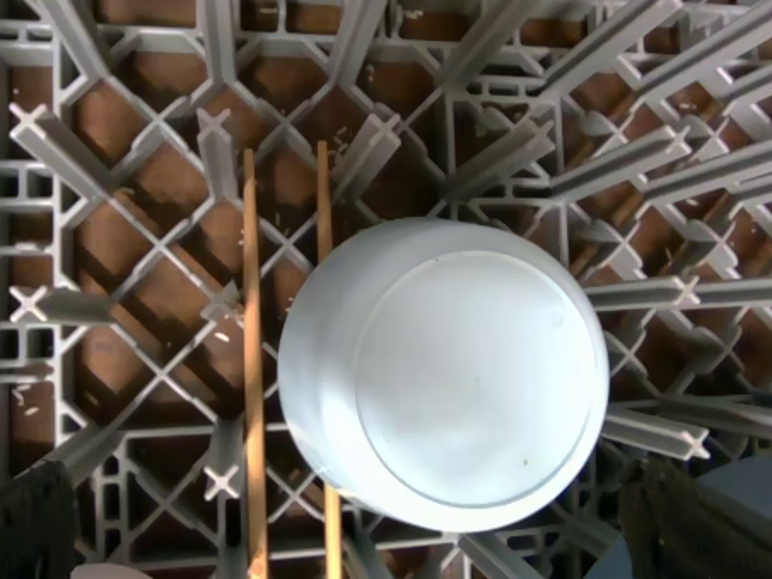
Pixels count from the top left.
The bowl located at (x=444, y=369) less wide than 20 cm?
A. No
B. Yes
B

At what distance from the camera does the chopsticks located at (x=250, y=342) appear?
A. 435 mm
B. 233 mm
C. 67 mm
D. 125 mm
B

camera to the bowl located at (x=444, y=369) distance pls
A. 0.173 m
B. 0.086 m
A

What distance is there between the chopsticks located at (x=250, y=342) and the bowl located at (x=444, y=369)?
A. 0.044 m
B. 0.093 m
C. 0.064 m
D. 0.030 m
B

